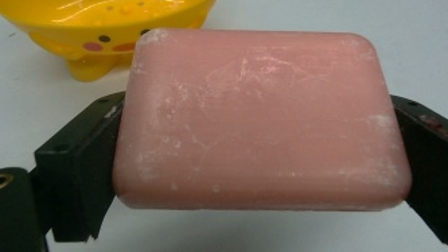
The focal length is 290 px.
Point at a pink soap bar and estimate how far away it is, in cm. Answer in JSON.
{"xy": [260, 130], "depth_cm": 7.2}
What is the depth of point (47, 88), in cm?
18.8
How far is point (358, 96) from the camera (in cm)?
7.7
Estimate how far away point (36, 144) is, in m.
0.168
